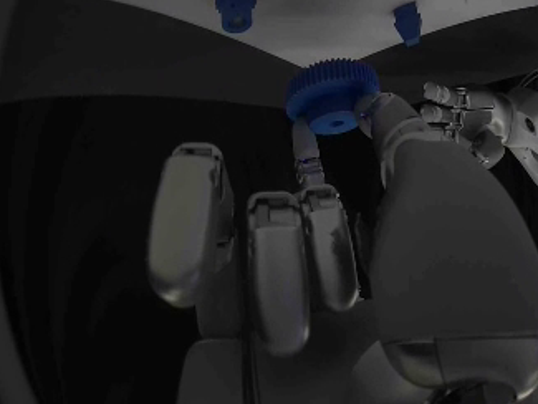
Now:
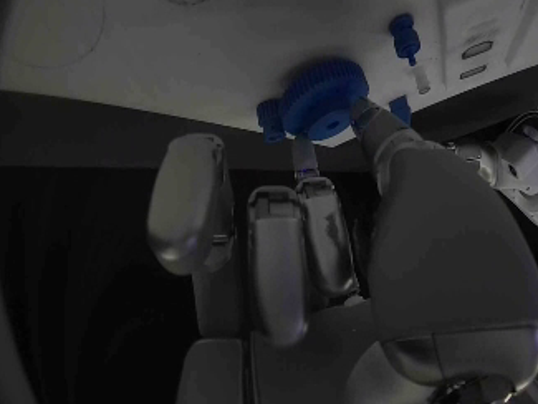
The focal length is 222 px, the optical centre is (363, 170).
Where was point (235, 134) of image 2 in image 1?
[195, 38]
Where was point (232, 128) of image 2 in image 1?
[189, 25]
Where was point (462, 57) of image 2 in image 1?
out of view
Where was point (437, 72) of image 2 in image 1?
out of view
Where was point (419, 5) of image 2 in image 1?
out of view
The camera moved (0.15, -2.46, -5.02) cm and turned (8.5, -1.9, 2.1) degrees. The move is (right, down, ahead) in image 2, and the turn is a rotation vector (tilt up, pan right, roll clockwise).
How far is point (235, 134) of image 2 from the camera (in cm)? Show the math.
Same point in image 1: (195, 38)
Lens distortion: too large to triangulate
Depth by eye ≈ 18.0 cm
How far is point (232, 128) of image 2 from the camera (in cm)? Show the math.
Same point in image 1: (189, 25)
Lens distortion: too large to triangulate
Depth by eye ≈ 16.8 cm
